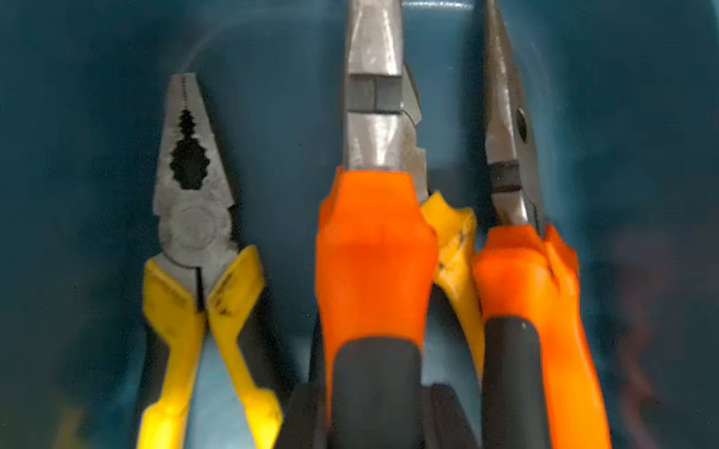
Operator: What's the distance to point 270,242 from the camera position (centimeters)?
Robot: ~15.8 cm
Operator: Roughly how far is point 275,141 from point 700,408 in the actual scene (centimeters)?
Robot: ~13.1 cm
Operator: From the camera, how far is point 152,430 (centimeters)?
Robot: ~14.2 cm
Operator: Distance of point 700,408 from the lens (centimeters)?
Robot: ~11.5 cm
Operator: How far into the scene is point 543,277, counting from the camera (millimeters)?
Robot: ~129 mm
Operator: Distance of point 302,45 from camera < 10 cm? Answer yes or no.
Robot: no
